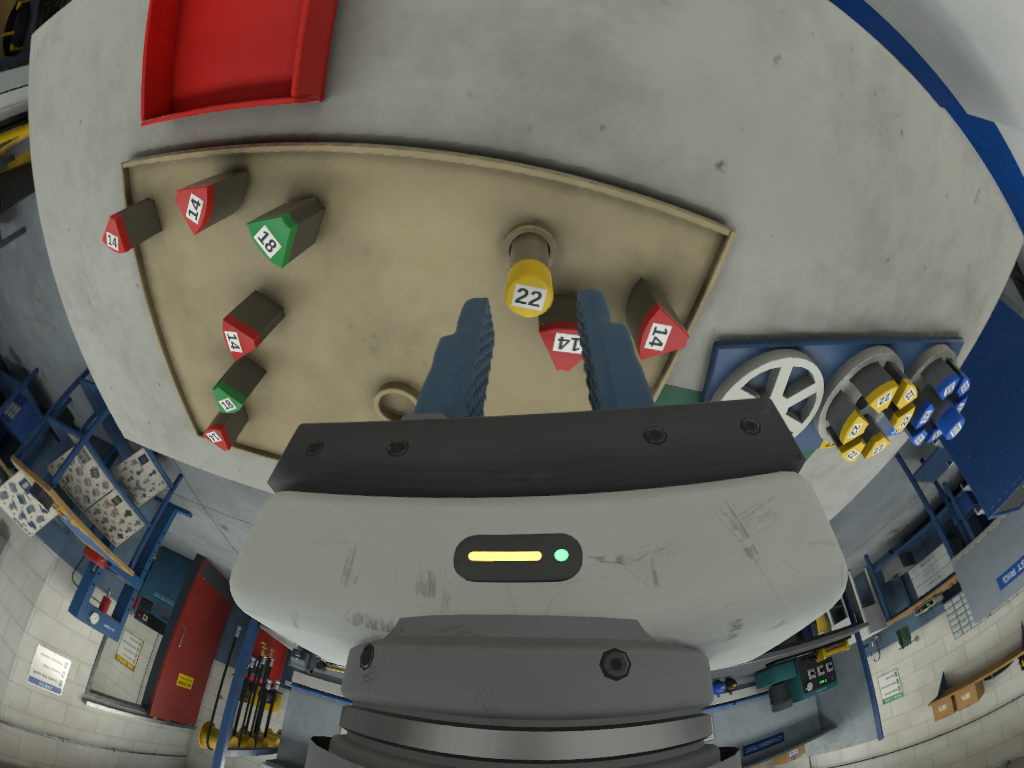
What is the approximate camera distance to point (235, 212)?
0.692 feet

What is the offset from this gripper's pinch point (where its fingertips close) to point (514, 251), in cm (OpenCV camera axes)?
(-0.8, -4.2, 4.1)

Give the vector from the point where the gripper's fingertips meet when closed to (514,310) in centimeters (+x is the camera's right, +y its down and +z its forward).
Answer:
(-0.8, -0.5, 1.8)

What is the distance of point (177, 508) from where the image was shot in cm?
245.8

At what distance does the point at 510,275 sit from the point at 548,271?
19 mm

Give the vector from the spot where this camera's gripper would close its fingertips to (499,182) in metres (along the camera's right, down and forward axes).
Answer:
(-0.017, -0.087, 0.044)

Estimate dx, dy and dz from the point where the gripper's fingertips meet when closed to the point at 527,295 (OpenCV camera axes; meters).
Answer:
(-0.002, -0.011, 0.012)

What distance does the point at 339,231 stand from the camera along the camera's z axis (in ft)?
0.737

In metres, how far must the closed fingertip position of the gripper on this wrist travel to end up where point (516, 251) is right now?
0.056

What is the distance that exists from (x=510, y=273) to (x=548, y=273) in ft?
0.059

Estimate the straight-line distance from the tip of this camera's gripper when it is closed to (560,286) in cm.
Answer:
9.4

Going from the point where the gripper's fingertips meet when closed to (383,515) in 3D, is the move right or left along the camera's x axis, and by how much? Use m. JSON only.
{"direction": "left", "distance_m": 0.031}

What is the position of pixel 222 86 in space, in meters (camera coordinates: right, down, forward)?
(-0.191, -0.196, 0.153)

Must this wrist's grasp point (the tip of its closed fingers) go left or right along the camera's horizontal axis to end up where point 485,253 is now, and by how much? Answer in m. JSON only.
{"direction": "left", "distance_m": 0.026}

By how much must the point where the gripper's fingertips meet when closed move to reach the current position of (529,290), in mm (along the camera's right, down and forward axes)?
(-2, -13, 10)

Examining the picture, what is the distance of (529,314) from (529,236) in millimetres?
62

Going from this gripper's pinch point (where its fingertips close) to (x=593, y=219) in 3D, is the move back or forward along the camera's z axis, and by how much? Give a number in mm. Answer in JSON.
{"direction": "forward", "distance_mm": 56}

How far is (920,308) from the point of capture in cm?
22.5

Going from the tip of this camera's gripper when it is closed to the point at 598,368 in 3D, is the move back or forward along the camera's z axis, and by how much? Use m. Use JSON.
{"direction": "back", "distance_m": 0.051}

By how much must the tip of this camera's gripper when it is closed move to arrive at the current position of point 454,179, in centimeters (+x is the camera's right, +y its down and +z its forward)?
(-4.3, -9.0, 4.4)
